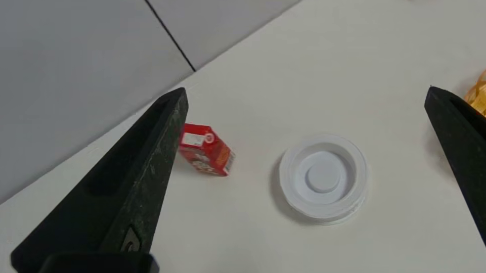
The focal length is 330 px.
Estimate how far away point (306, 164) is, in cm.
40.5
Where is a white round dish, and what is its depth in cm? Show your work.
Pixel: (323, 165)
Endpoints: (323, 134), (323, 224)
Apparent size = 224 - 134 = 90 px
True size ≈ 10.5 cm
Distance = focal length × true size / apparent size = 330 × 10.5 / 90 = 38.5 cm
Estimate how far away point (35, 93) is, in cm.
43.6
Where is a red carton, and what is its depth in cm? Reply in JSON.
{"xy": [204, 149], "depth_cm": 38.1}
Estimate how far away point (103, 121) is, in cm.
52.4
